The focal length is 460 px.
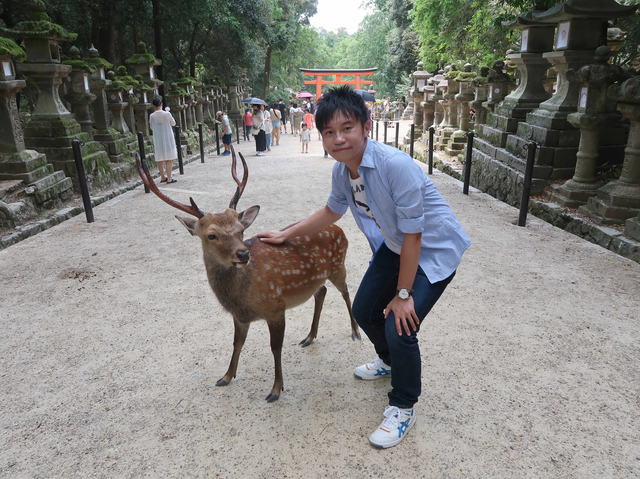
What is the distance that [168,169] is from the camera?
8.66 m

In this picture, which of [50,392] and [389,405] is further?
[50,392]

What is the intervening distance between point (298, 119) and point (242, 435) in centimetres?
2025

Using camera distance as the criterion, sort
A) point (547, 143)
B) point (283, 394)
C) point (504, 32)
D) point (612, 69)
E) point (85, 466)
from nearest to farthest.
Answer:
point (85, 466), point (283, 394), point (612, 69), point (547, 143), point (504, 32)

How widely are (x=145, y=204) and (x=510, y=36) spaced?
8.84 metres

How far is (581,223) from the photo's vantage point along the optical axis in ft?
17.1

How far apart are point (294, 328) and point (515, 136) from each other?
17.9ft

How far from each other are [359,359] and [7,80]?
20.0 ft

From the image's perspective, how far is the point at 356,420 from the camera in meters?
2.40

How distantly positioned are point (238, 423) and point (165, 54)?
69.7 ft

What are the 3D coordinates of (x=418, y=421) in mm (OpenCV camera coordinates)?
(508, 938, 2375)

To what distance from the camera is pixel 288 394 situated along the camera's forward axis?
2.62 m

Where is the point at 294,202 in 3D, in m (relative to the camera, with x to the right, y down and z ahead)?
(-0.39, -0.57, 7.07)

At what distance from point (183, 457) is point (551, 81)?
1250 centimetres

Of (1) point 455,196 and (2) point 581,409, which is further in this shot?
(1) point 455,196

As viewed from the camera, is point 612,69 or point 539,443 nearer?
point 539,443

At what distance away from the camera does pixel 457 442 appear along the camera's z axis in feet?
7.30

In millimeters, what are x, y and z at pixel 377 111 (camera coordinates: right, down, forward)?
(4466, -9942, 35781)

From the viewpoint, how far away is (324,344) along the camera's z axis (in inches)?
124

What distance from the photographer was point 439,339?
3.17 metres

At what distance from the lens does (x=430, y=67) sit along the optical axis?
65.1 feet

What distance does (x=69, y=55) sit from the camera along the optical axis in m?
8.86

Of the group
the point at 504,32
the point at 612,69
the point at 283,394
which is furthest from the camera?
the point at 504,32
